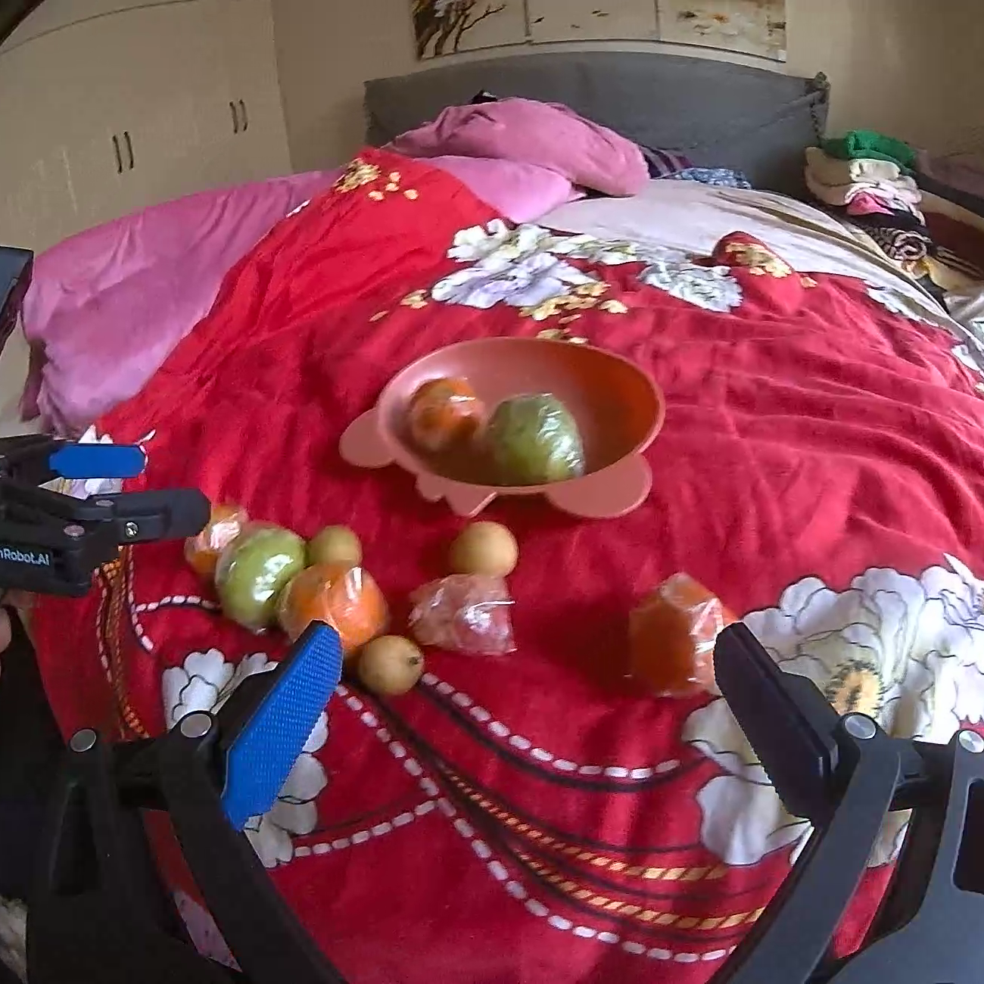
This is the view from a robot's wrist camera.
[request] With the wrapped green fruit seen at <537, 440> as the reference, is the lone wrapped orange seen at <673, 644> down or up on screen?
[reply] Down
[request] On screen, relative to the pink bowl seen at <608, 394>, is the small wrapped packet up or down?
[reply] Down
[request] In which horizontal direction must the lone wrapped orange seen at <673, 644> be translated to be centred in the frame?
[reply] Left
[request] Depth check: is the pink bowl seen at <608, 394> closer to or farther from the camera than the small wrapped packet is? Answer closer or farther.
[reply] Farther
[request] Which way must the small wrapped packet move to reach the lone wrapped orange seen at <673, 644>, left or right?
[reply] Right
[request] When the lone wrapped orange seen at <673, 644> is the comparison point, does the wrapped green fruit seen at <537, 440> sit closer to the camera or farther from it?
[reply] Farther
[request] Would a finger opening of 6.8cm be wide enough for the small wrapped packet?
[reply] Yes
